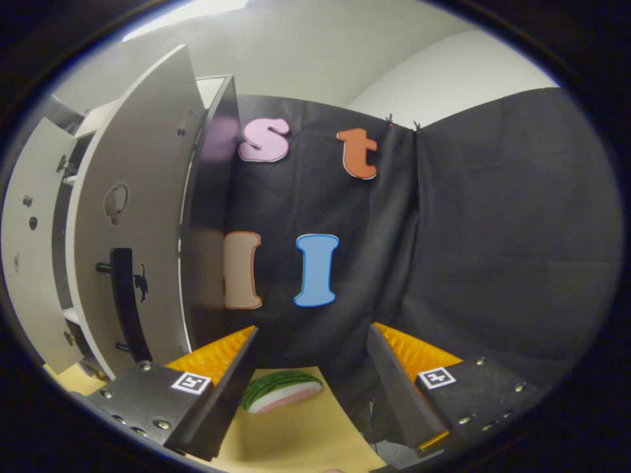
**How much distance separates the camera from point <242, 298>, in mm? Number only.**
705

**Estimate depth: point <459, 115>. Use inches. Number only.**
26.0

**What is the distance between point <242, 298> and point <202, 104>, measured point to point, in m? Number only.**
0.699

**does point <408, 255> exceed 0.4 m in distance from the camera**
Yes.

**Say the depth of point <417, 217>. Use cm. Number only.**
89.8

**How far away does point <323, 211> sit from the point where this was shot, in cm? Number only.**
79.5

